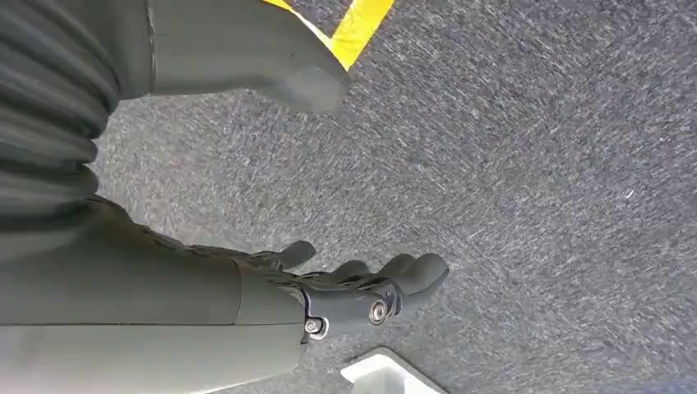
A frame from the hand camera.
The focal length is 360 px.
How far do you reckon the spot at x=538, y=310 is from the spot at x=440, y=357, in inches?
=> Roughly 14.0 in
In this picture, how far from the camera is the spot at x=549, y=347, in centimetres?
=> Roughly 88.6 cm
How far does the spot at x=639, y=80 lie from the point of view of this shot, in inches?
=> Roughly 20.9 in
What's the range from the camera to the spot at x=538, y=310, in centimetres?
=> Roughly 83.4 cm
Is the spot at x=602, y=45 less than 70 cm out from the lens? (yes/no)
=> Yes
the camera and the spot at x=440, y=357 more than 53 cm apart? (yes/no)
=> Yes
